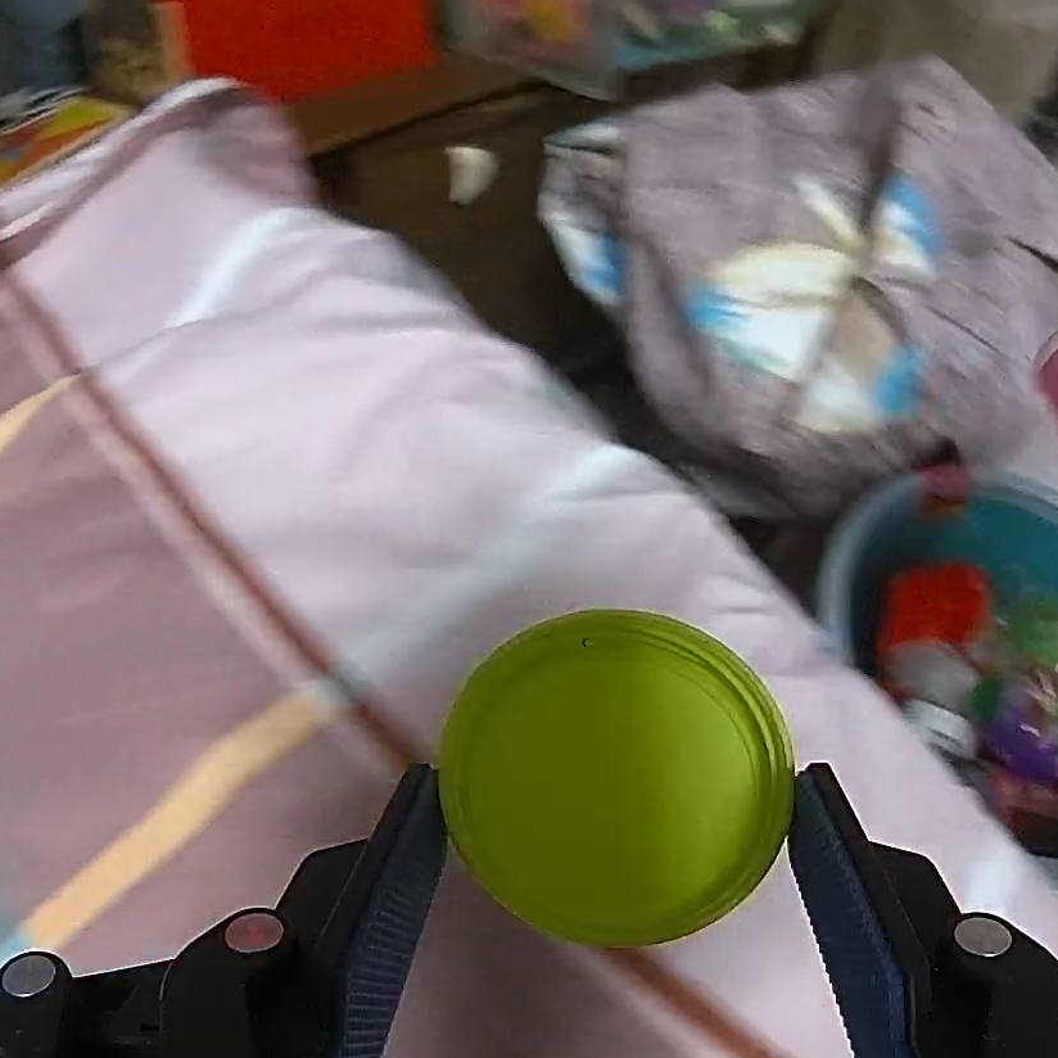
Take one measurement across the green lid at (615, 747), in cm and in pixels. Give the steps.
Actual size ≈ 5.4 cm
Endpoints: (615, 611), (615, 945)
Size in pixels = 945 - 611 = 334 px
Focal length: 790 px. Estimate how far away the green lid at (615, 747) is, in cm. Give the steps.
Depth = focal length · actual size / size in pixels = 790 · 5.4 / 334 = 12.8 cm
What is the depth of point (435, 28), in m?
0.51
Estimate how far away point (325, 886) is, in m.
0.09
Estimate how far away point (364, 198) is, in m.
0.49
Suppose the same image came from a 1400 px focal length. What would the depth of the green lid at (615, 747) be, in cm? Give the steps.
Depth = focal length · actual size / size in pixels = 1400 · 5.4 / 334 = 22.6 cm
